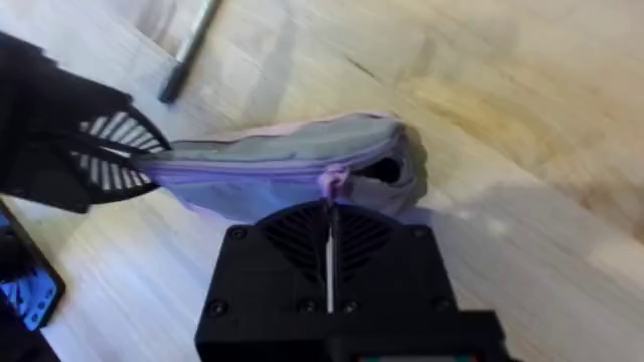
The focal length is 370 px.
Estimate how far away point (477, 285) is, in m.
0.265
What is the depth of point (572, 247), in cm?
24.5
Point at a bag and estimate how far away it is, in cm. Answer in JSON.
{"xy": [249, 172], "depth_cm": 23.0}
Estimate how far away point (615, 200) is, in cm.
23.7
